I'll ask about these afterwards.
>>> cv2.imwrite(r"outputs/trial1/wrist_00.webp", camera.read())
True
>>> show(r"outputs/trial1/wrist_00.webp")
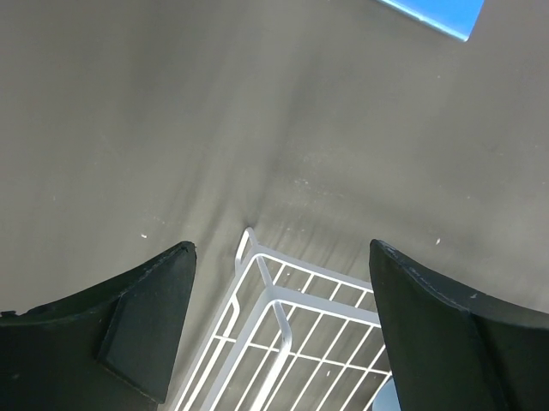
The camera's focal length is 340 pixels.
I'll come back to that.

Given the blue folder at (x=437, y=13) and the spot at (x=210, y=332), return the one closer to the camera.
the blue folder at (x=437, y=13)
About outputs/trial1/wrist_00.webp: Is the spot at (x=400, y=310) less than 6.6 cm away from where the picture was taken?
no
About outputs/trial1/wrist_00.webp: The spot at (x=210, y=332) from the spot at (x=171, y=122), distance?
19.3 cm
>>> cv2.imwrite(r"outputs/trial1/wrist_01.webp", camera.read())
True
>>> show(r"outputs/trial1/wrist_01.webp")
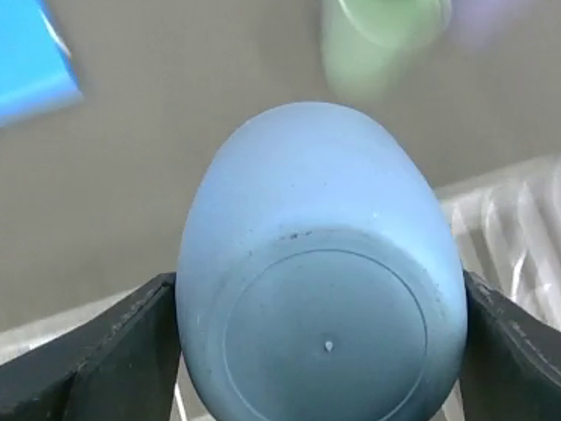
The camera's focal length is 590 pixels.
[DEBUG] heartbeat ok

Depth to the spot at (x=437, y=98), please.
53.9 cm
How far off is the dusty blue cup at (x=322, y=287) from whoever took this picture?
10.6 cm
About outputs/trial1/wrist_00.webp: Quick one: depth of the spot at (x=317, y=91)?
25.7 cm
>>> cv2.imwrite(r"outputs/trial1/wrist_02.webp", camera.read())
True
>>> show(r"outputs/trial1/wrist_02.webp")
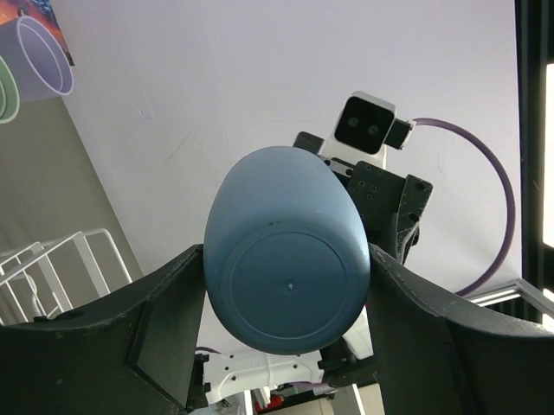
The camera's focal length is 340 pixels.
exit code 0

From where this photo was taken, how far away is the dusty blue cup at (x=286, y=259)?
10.6 cm
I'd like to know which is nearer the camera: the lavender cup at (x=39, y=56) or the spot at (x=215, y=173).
the lavender cup at (x=39, y=56)
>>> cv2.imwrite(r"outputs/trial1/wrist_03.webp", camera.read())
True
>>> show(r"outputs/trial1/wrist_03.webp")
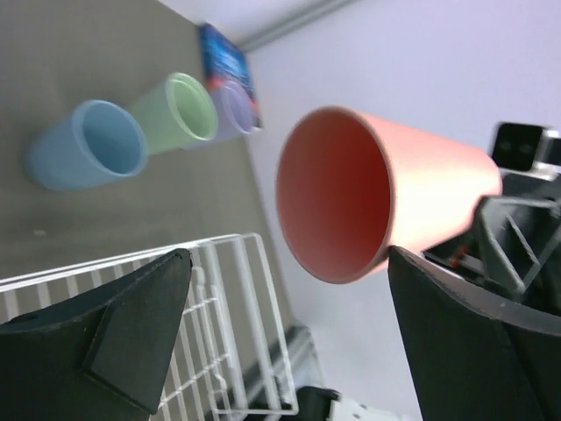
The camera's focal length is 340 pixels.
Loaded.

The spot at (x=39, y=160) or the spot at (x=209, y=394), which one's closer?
the spot at (x=39, y=160)
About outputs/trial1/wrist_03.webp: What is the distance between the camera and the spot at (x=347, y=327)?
80.7 cm
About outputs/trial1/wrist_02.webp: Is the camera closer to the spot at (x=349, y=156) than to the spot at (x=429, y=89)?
yes
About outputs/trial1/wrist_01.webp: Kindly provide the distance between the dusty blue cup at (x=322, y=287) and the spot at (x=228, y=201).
2.8 cm
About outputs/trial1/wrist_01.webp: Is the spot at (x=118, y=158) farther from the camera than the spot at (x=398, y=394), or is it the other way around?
the spot at (x=118, y=158)
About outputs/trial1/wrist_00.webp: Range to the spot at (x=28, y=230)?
24.6 cm
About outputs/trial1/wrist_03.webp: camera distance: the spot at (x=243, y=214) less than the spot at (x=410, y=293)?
no
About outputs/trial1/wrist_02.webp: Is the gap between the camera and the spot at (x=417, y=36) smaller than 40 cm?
no
